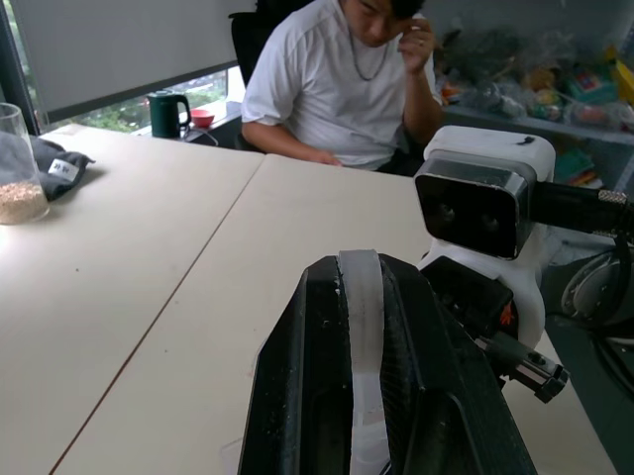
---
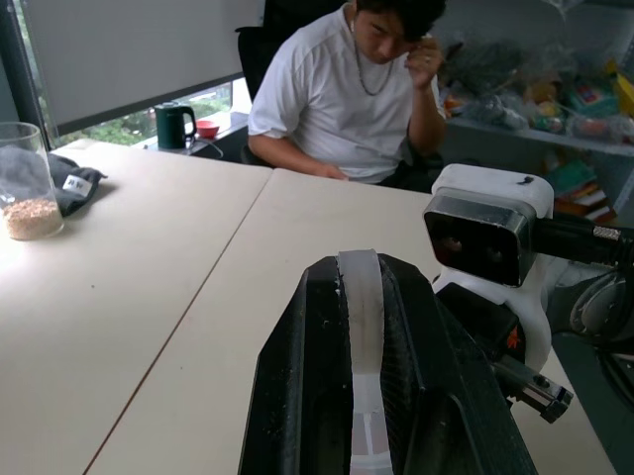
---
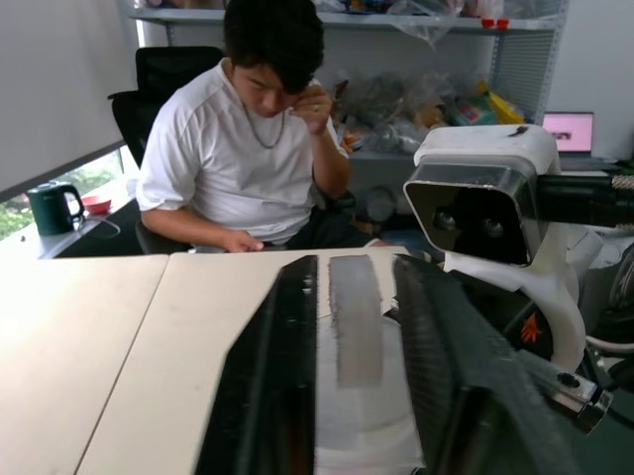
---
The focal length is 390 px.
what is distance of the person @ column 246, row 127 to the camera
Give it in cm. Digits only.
89.3
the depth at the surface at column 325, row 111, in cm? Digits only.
87.6
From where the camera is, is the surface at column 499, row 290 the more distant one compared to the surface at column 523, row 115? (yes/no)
no
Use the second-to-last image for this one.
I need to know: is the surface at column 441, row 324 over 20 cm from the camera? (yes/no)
no
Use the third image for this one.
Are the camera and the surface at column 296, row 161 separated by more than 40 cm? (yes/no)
yes
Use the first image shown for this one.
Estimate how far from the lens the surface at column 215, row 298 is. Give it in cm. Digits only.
38.1
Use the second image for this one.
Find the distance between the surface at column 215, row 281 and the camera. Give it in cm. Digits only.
43.2
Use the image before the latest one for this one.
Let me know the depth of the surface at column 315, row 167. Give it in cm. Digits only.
93.9
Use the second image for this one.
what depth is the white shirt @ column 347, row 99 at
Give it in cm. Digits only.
96.7
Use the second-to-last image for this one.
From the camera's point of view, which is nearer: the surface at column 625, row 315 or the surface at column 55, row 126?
surface at column 625, row 315
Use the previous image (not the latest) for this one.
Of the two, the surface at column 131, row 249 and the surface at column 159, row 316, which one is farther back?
surface at column 131, row 249
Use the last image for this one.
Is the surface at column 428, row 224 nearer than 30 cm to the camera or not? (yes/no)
yes
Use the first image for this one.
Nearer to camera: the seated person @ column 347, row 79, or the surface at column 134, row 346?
surface at column 134, row 346
